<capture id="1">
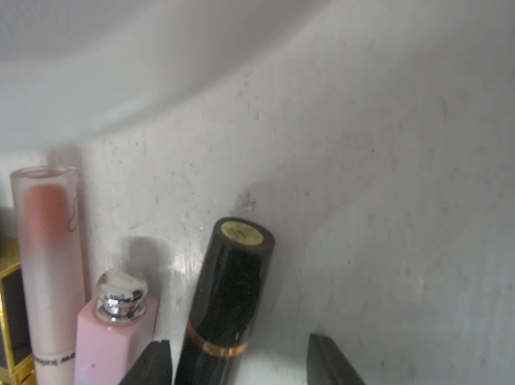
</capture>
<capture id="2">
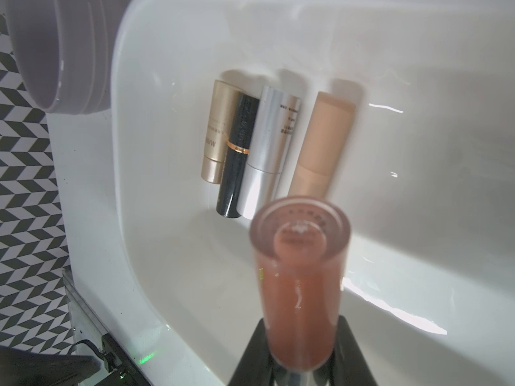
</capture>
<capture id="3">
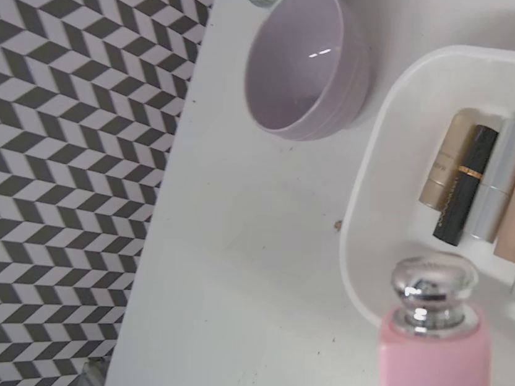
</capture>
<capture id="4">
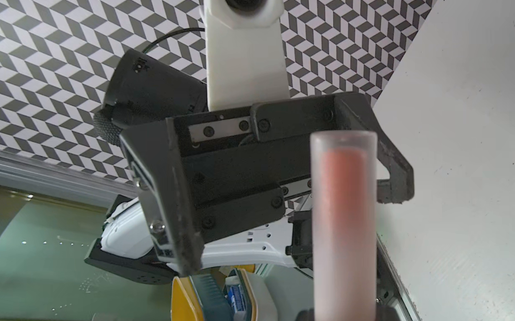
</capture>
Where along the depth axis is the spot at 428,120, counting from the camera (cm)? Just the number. 40.7
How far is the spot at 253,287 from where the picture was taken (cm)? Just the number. 65.3
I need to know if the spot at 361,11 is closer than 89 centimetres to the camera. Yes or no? Yes
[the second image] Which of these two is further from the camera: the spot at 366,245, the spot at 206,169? spot at 206,169
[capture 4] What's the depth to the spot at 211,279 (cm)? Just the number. 66.1
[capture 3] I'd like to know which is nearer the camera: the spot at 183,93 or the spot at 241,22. spot at 241,22
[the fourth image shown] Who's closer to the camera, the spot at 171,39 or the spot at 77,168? spot at 171,39
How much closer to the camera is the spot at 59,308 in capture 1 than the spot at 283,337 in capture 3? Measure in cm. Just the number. 28.7
